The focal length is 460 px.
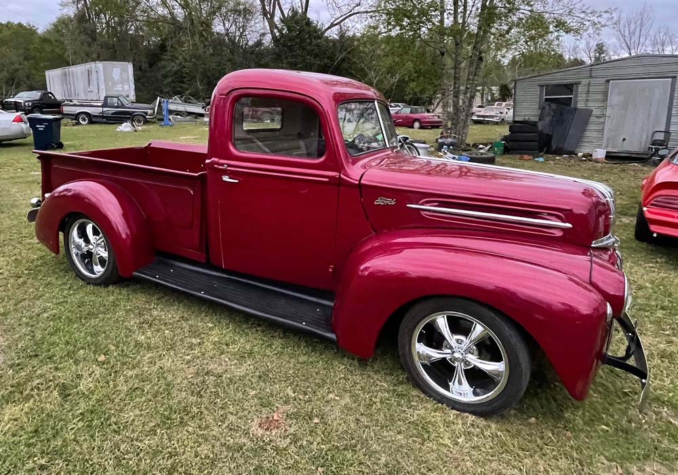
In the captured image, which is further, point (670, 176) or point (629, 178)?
point (629, 178)

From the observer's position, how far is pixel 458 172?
3.10m

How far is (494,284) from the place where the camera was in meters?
2.41

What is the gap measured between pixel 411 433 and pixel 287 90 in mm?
2357

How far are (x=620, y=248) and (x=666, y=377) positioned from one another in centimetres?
267

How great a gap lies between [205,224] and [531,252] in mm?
2436

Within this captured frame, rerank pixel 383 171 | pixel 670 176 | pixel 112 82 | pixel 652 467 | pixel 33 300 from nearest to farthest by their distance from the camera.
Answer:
pixel 652 467, pixel 383 171, pixel 33 300, pixel 670 176, pixel 112 82

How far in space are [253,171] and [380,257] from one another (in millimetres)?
1186

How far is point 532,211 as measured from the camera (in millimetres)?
2691

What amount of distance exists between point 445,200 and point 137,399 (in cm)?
224

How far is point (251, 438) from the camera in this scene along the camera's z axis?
2500 millimetres

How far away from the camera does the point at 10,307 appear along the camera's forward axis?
385 centimetres

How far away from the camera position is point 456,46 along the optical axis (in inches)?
559

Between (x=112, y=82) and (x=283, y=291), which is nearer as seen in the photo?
(x=283, y=291)

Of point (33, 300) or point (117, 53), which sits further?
point (117, 53)

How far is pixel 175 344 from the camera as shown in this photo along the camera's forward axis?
3.37 metres

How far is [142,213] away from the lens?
3.99 m

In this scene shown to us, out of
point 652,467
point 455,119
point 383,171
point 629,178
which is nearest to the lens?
point 652,467

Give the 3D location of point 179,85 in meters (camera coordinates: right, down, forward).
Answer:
(-12.34, -11.77, 35.47)

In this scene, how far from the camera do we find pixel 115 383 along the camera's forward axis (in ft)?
9.57

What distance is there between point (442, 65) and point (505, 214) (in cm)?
1429

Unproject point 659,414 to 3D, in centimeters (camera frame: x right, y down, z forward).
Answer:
(189, 104, 271)

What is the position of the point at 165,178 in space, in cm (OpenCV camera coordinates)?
(-143, -48, 376)
